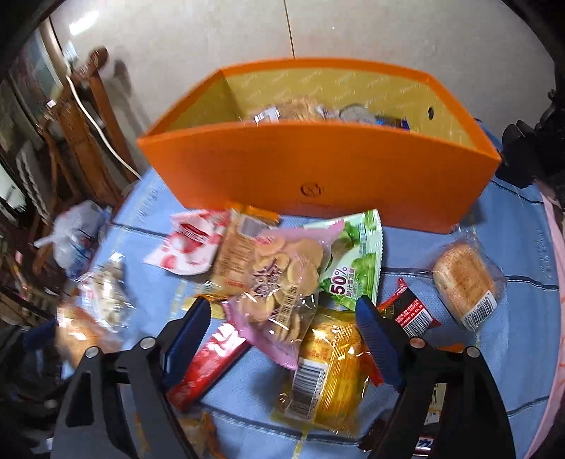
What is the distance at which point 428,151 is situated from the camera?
0.392 ft

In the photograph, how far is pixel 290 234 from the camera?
0.17 m

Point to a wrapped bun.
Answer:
(466, 282)

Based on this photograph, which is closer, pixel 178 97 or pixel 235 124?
pixel 235 124

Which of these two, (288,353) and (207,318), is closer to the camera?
(207,318)

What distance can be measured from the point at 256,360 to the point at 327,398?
0.07 meters

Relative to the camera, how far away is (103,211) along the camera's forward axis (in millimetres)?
648

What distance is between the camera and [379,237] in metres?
0.17

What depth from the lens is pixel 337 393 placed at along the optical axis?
11.9 centimetres

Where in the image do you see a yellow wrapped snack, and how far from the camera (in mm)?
(328,367), 127 mm

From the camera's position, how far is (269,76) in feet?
0.88

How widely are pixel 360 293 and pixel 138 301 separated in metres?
0.24

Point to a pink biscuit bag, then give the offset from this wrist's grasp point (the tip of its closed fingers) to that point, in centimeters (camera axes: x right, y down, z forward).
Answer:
(282,282), offset (-0.2, -0.8, 1.6)

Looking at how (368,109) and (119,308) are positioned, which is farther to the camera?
(368,109)

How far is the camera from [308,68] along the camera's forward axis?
249mm

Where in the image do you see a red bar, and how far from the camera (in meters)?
(208, 363), 0.158 meters

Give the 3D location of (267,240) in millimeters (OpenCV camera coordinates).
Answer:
(-13, 0, 175)

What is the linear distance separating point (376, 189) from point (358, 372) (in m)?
0.14

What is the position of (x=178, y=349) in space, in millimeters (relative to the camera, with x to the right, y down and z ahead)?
(-41, 42, 70)

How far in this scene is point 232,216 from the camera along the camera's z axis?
210 mm

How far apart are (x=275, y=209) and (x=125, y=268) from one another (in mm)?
218
